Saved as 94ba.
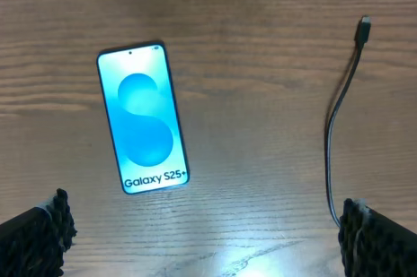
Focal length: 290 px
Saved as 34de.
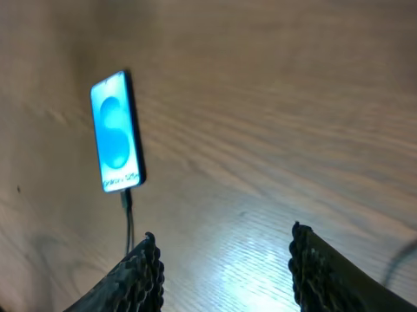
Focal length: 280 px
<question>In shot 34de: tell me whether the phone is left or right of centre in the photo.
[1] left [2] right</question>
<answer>1</answer>
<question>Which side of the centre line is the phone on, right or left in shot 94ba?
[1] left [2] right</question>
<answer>1</answer>
